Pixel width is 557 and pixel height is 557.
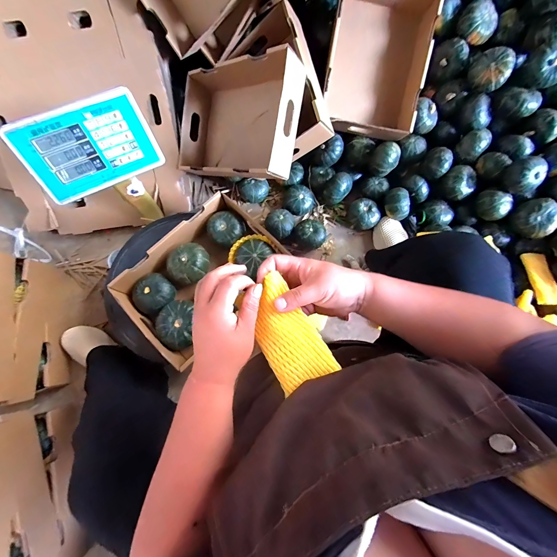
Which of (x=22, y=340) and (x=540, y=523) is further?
(x=22, y=340)

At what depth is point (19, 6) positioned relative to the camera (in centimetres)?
66.6

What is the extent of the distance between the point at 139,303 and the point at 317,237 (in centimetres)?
50.3

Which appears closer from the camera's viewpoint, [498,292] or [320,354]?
[320,354]

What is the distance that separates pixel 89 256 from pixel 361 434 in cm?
95.2

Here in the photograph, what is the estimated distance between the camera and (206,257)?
65.5 centimetres

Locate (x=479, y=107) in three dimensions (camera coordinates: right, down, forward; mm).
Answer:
(563, -481, 752)

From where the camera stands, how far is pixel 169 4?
2.226 ft

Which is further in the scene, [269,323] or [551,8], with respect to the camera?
[551,8]

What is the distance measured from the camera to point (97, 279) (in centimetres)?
82.7

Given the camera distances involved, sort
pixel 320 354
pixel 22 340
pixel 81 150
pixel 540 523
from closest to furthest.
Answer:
pixel 540 523, pixel 320 354, pixel 81 150, pixel 22 340

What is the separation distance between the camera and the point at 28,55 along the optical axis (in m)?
0.71

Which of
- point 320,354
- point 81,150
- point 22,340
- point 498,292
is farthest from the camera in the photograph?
point 22,340

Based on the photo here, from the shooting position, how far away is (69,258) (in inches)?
33.12

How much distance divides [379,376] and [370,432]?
0.164 feet

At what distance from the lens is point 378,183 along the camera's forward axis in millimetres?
827

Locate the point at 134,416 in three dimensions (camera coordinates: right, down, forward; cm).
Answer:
(-26.5, 25.3, 49.4)

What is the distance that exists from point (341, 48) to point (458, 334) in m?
0.84

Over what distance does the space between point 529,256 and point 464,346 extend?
0.67m

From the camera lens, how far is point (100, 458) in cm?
41.6

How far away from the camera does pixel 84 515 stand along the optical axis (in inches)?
14.46

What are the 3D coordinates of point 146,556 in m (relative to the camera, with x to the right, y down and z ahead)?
(-0.113, 0.240, 0.231)

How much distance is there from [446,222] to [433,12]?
1.779 feet
